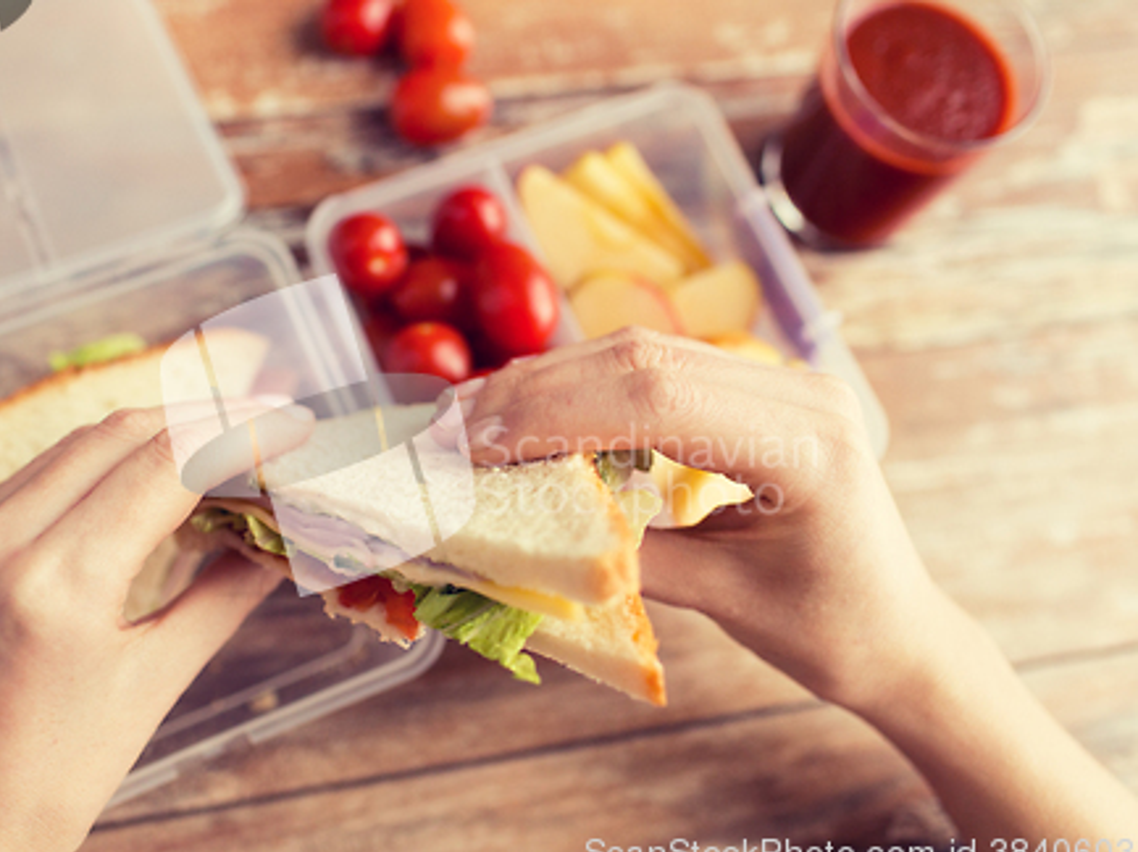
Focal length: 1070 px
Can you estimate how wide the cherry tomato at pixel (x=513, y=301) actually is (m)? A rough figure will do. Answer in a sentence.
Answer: The estimated width of the cherry tomato at pixel (x=513, y=301) is 0.03 metres.
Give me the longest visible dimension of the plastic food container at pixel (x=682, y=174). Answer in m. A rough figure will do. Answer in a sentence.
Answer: At its longest, the plastic food container at pixel (x=682, y=174) measures roughly 0.16 metres.
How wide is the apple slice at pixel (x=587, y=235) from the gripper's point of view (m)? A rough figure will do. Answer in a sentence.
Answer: From the image, the width of the apple slice at pixel (x=587, y=235) is estimated at 0.03 metres.
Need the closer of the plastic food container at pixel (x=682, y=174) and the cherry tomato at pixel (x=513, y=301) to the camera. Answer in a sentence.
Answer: Of the cherry tomato at pixel (x=513, y=301) and the plastic food container at pixel (x=682, y=174), the one nearer the lens is the cherry tomato.
